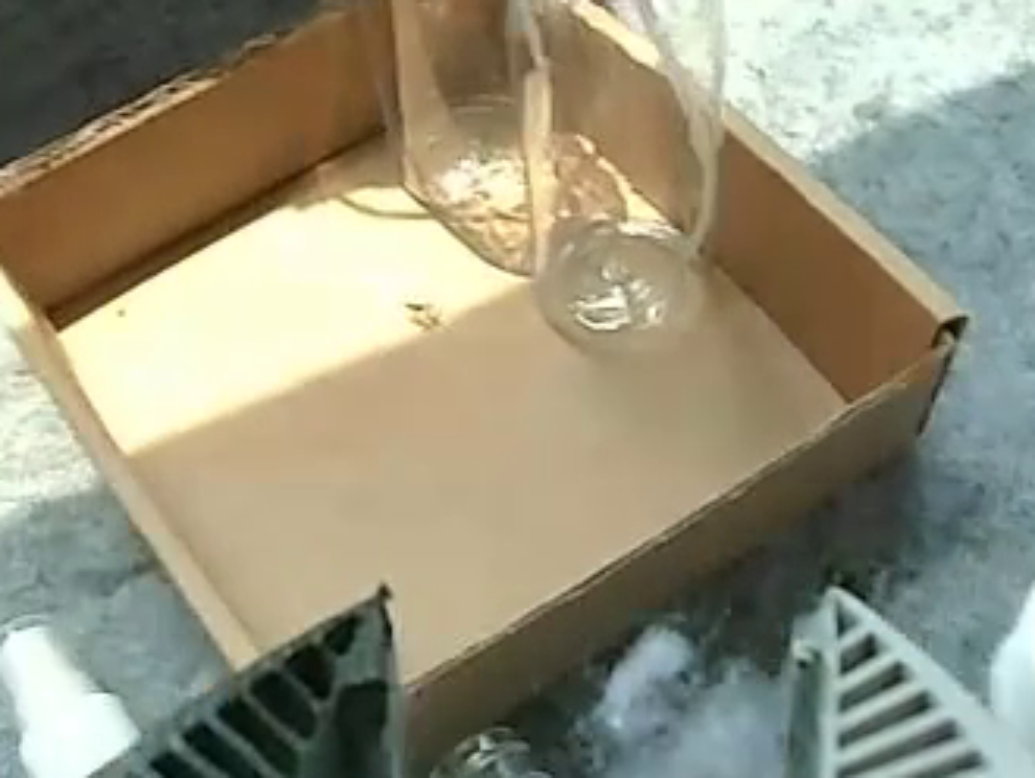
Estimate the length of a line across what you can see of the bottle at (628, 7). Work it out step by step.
True size ≈ 3.4 cm
Opposite edges: (536, 16), (720, 0)
Size in the image = √((720 − 536)² + (16 − 0)²) = 185 px
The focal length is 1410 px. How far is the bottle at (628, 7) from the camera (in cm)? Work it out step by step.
Depth = focal length × true size / size in the image = 1410 × 3.4 / 185 = 25.9 cm
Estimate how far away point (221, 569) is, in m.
0.303
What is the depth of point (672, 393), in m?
0.315
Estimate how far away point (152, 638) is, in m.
0.297
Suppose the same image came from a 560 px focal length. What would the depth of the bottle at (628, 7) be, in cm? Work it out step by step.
Depth = focal length × true size / size in the image = 560 × 3.4 / 185 = 10.3 cm
